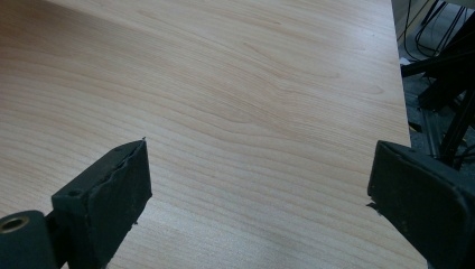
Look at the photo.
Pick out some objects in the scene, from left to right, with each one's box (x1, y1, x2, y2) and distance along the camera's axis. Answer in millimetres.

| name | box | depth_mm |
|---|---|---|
| black metal stand | [401, 13, 475, 166] | 1355 |
| black cable | [415, 2, 448, 57] | 2286 |
| black cable | [436, 8, 463, 52] | 2018 |

